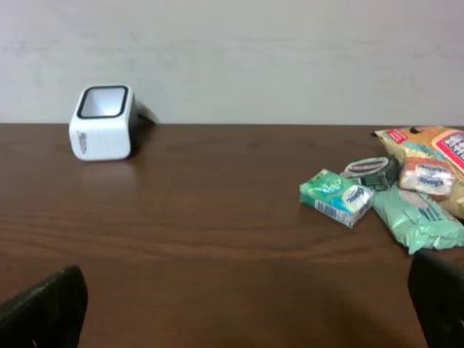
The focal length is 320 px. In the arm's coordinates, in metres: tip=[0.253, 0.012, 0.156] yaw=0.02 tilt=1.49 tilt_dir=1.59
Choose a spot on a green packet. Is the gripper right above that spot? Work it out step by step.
Green packet: pixel (338, 196)
Going straight down, the gripper lands: below the image
Gap right in the image ≈ 0.113 m
Gap up in the image ≈ 0.243 m
Image right, in the arm's axes = (cos(yaw), sin(yaw)) = (cos(0.02), sin(0.02)) = (1.000, 0.020)
Image up, in the arm's axes = (-sin(yaw), cos(yaw)) = (-0.020, 1.000)
Move = gap right · image right + gap up · image up = 0.113 · (1.000, 0.020) + 0.243 · (-0.020, 1.000) = (0.108, 0.245) m
Goal = tip + move = (0.253, 0.012) + (0.108, 0.245) = (0.361, 0.257) m
Distance to move = √(0.108² + 0.245²) = 0.268 m
Lined up (within 0.02 m)? 0.268 ≥ 0.02, so no
